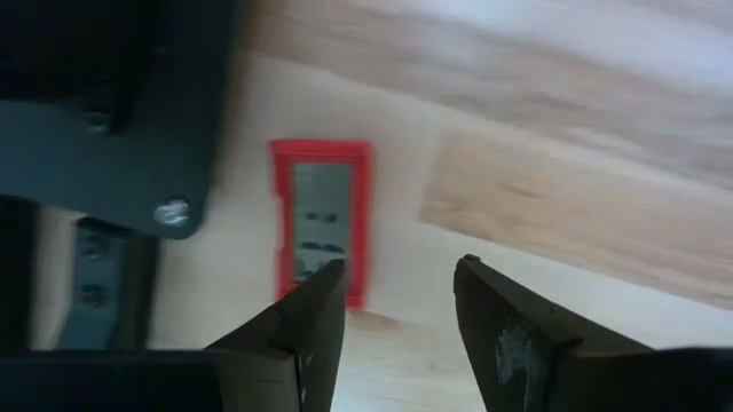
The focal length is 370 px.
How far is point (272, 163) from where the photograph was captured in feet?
0.472

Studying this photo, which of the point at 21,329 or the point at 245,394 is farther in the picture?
the point at 21,329

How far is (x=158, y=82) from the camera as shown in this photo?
117mm

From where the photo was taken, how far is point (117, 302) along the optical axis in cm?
14.3

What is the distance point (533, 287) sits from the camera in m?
0.154

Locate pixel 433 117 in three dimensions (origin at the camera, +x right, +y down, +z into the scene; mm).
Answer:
(24, -34, 138)

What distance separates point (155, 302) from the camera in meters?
0.165

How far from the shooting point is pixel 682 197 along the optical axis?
141 millimetres

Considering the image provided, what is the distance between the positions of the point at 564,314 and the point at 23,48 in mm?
126

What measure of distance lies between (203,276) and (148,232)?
0.119 feet

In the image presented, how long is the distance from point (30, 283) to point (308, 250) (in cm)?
11.9

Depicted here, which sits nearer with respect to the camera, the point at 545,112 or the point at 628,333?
the point at 545,112

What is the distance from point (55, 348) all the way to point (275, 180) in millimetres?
108

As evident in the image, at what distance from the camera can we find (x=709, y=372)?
0.114 ft

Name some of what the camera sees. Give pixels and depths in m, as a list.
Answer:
- red block (321, 220): 0.145 m

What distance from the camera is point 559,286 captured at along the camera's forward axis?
15.3 centimetres

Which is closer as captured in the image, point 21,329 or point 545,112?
point 545,112

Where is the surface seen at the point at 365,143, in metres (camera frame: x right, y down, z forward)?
(-0.001, -0.025, 0.141)
